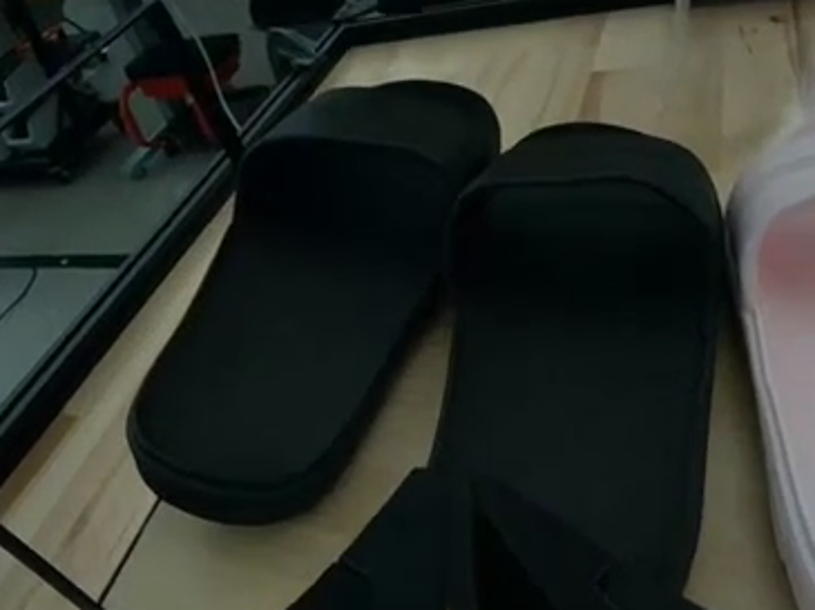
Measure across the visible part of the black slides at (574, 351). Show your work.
Real size ≈ 10.0 cm
Opposite edges: (453, 336), (712, 368)
Apparent size = √((712 − 453)² + (368 − 336)²) = 261 px
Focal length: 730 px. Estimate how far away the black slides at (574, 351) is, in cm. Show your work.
Depth = focal length × real size ÷ apparent size = 730 × 10.0 ÷ 261 = 28.0 cm
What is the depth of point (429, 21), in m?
0.69
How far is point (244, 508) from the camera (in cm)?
26.1
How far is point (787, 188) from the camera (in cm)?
24.3
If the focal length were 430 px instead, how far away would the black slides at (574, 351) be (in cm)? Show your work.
Depth = focal length × real size ÷ apparent size = 430 × 10.0 ÷ 261 = 16.5 cm
